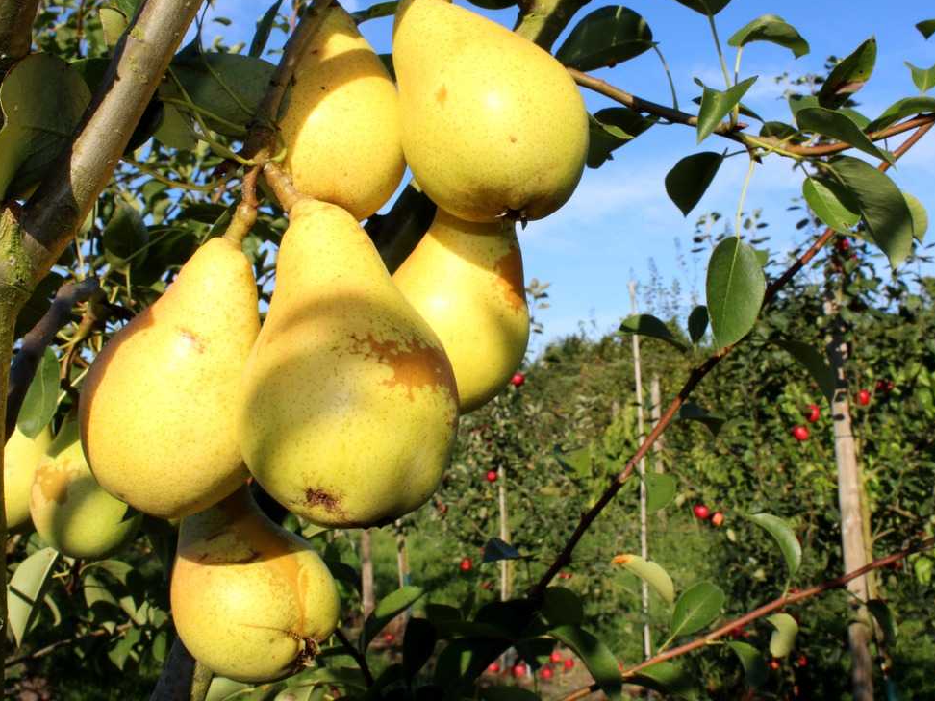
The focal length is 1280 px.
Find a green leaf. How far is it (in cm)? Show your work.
Position in the image: (35, 122)
Opposite edges: (2, 201), (60, 59)
Span in the image = √((60 - 2)² + (201 - 59)²) = 153 px
True span ≈ 5.2 cm
Depth = focal length × true span / span in the image = 1280 × 5.2 / 153 = 43.5 cm
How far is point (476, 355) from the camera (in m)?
0.490
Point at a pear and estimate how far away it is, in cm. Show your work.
Position in the image: (343, 382)
Opposite edges: (320, 202), (363, 525)
Span in the image = √((363 - 320)² + (525 - 202)²) = 326 px
True span ≈ 10.6 cm
Depth = focal length × true span / span in the image = 1280 × 10.6 / 326 = 41.6 cm
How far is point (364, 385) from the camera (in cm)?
40.8
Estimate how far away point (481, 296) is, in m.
0.494
